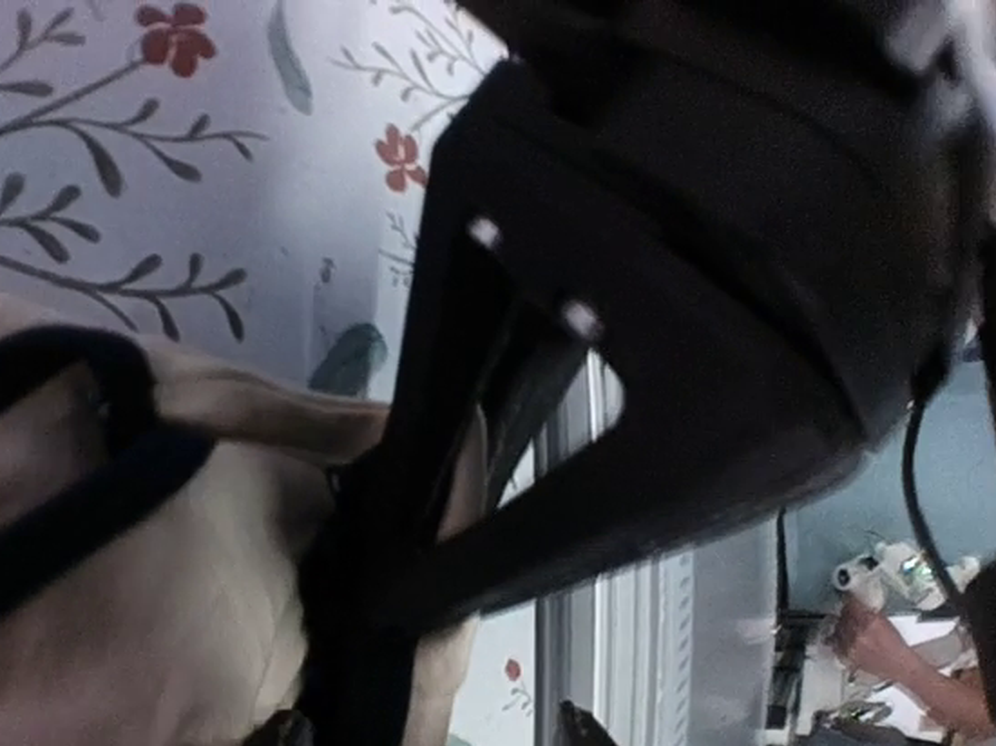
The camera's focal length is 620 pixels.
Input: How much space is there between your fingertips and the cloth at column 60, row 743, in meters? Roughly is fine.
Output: 0.06 meters
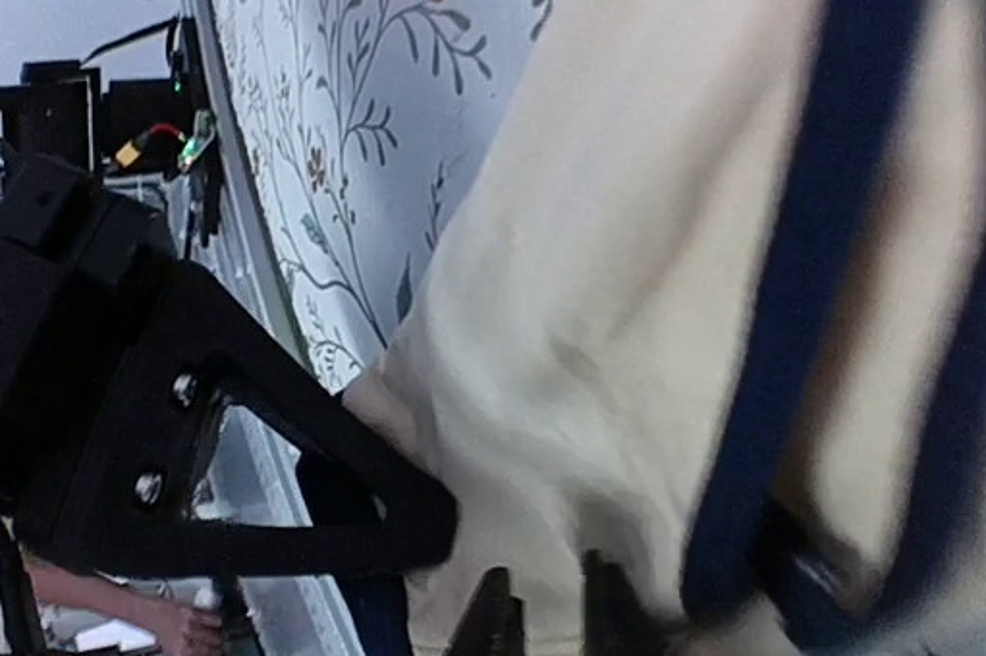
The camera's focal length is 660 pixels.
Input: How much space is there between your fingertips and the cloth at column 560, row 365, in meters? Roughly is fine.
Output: 0.04 meters
